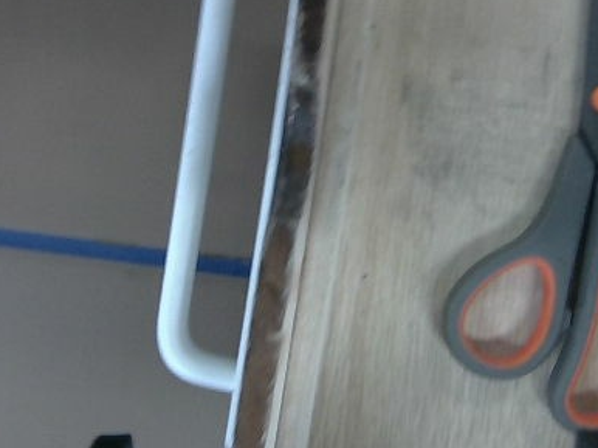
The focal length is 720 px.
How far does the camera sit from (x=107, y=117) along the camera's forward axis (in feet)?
1.259

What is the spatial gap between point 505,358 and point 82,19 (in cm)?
27.4

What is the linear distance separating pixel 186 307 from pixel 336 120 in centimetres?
8.3

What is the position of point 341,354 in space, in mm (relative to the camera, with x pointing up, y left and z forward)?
(-50, -16, 279)

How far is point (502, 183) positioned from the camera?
26.7 cm

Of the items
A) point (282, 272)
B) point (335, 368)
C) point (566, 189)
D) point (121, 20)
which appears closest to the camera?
point (282, 272)

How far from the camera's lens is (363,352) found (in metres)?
0.276

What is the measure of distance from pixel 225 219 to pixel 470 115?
16.5cm

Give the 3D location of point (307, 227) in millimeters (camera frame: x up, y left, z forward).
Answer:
(-1, -3, 229)

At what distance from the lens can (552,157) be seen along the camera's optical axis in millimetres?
265

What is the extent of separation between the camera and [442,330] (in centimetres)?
27.3

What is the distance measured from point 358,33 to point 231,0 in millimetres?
48

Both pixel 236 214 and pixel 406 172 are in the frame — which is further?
pixel 236 214

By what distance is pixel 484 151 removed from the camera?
267 mm

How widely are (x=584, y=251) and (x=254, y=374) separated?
0.129m

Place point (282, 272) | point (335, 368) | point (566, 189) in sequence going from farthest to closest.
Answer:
point (335, 368) → point (566, 189) → point (282, 272)

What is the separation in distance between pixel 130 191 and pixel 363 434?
0.187 m

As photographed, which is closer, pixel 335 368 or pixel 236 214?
pixel 335 368

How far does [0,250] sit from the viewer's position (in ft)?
1.277

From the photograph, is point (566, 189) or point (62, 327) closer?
point (566, 189)

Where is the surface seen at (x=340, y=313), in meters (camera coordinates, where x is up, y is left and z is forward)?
(-0.034, -0.016, 0.278)

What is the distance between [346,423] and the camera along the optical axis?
0.279 meters

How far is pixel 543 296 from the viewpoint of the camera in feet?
0.864
